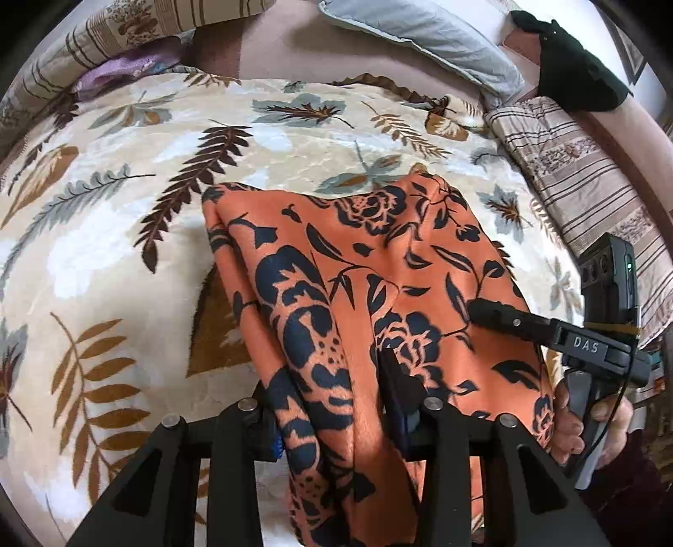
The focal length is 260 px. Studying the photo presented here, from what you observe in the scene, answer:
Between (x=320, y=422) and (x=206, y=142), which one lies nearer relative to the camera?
(x=320, y=422)

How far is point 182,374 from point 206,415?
31 mm

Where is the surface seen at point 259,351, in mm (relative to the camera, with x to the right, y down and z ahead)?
(-28, 23, 89)

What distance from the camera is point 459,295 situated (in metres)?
0.166

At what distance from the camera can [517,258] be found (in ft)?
1.028

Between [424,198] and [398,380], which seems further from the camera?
[424,198]

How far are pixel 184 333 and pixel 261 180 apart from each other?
0.545ft

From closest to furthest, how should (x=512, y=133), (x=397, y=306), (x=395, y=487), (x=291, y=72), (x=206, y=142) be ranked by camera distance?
1. (x=395, y=487)
2. (x=397, y=306)
3. (x=206, y=142)
4. (x=291, y=72)
5. (x=512, y=133)

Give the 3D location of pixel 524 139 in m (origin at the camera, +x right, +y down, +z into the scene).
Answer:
(0.497, -0.393, 0.455)

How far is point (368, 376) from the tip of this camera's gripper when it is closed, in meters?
0.036

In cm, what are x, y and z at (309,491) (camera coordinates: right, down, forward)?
(-1.0, 7.7, 7.6)

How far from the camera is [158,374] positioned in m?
0.134

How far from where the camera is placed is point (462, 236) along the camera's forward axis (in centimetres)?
19.7

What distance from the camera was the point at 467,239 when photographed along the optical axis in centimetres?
19.7

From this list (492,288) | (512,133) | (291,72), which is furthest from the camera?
(512,133)

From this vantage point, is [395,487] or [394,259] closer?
[395,487]

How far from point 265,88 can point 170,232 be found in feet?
1.102

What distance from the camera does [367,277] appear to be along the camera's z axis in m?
0.146

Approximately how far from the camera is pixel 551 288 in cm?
31.2

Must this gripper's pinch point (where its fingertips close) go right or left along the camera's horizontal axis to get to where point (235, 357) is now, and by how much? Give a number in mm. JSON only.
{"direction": "left", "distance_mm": 67}

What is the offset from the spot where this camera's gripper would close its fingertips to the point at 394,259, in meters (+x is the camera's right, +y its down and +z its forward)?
(0.039, -0.054, 0.032)

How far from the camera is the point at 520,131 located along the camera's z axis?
459 millimetres

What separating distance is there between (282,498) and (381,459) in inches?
3.66

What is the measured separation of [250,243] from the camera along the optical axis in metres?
0.096

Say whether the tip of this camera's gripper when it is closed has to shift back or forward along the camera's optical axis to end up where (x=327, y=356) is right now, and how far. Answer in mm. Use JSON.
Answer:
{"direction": "back", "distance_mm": 43}

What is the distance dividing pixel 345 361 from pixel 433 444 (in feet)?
0.145

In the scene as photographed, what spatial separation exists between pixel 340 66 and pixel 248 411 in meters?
0.574
